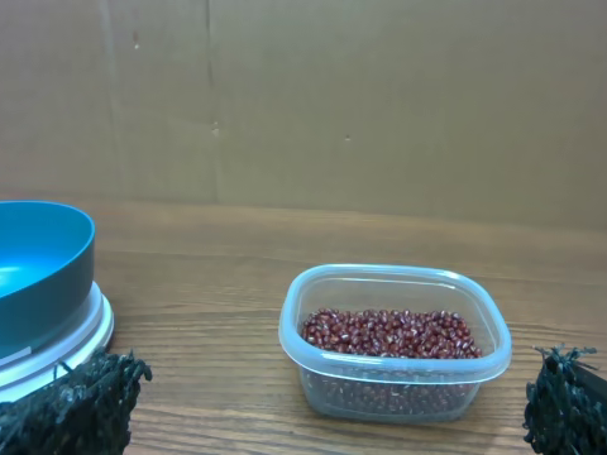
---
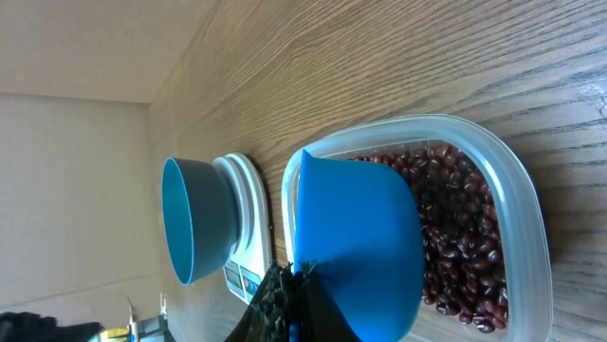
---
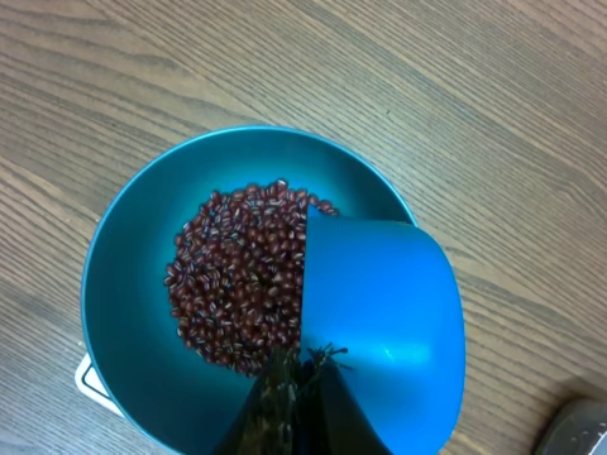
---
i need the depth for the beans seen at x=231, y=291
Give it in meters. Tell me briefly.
Looks like 0.249 meters.
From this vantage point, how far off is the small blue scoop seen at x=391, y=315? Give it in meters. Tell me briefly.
Somewhere near 0.109 meters.
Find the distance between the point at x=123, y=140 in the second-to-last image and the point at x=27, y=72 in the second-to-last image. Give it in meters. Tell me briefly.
Estimated: 0.362 meters.
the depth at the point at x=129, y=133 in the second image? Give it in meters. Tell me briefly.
Looks like 1.067 meters.
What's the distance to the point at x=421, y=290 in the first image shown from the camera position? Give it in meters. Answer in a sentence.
I'd say 0.341 meters.
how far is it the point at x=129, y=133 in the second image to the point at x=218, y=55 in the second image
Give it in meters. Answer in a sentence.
I'd say 0.720 meters.
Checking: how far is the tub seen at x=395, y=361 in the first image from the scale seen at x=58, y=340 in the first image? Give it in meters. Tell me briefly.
Roughly 0.240 meters.
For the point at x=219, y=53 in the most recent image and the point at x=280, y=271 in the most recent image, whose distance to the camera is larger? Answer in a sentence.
The more distant is the point at x=219, y=53 in the most recent image.
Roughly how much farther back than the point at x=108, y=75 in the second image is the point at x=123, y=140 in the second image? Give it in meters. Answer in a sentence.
Depth difference is 0.269 meters.
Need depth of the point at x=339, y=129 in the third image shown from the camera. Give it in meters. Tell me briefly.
Approximately 0.296 meters.
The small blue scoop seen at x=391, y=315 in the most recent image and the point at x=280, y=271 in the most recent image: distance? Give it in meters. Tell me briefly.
~0.143 meters
